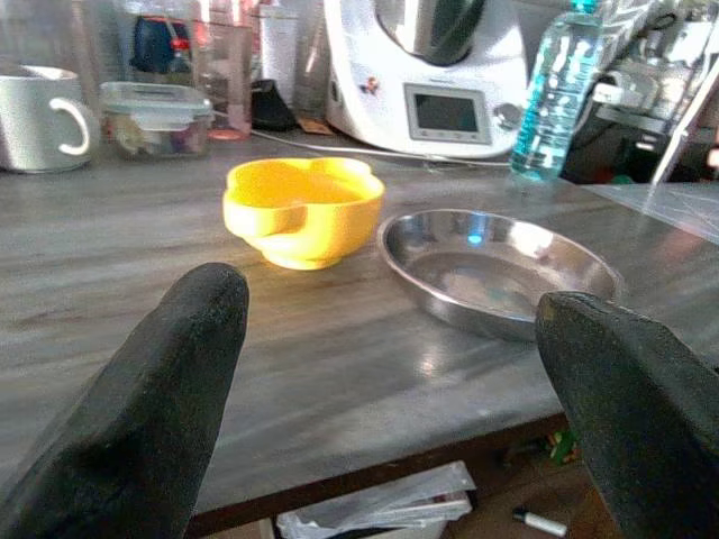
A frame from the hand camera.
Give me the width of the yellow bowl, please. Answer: 10.0cm.
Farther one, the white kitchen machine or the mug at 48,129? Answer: The white kitchen machine.
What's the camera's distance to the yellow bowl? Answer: 27.7cm.
